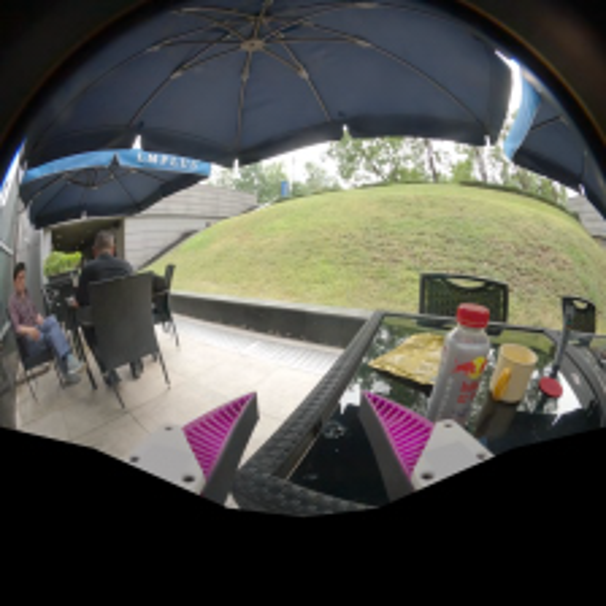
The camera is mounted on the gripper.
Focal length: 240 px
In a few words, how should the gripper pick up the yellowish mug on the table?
Keep it upright, grip gently

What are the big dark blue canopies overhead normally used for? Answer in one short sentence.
They are normally used to shade people from the sun or shelter them from rain.

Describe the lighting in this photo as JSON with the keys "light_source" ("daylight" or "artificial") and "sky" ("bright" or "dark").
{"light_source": "daylight", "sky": "bright"}

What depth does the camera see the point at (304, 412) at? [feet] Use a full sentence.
The point at (304, 412) is at a depth of 1.0 feet.

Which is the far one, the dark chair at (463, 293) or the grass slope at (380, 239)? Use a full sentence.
Measured from the camera, the farther of the dark chair at (463, 293) and the grass slope at (380, 239) is the grass slope.

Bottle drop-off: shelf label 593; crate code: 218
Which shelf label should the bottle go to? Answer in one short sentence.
The bottle should go to shelf label 593.

